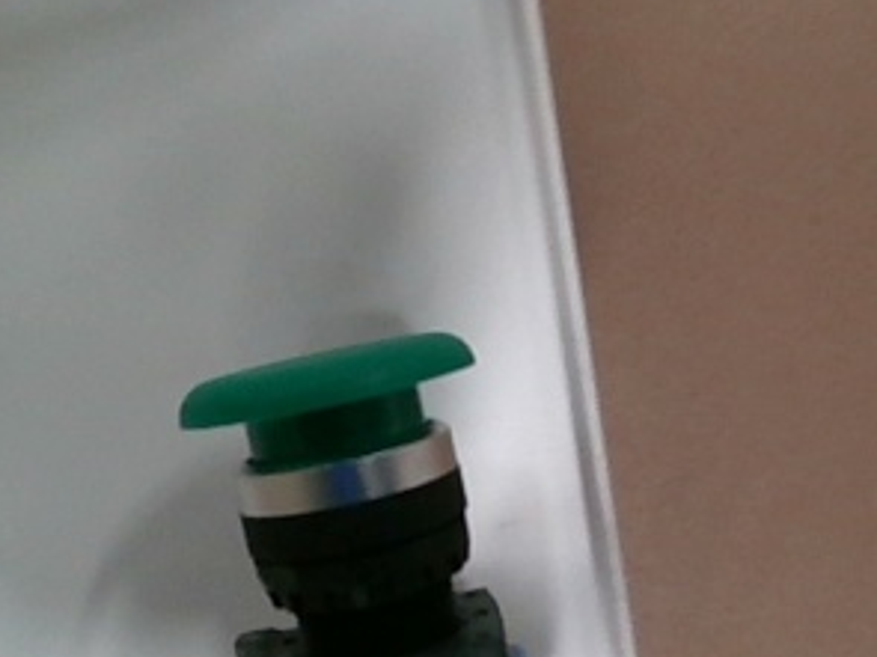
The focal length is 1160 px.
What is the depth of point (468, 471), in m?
0.20
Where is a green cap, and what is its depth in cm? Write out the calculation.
Position in the image: (337, 405)
Opposite edges: (319, 355), (343, 460)
Size in the image = √((343 - 319)² + (460 - 355)²) = 108 px
Actual size ≈ 1.3 cm
Depth = focal length · actual size / size in the image = 1160 · 1.3 / 108 = 14.0 cm
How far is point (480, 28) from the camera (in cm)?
19.6
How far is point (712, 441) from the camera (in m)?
0.27
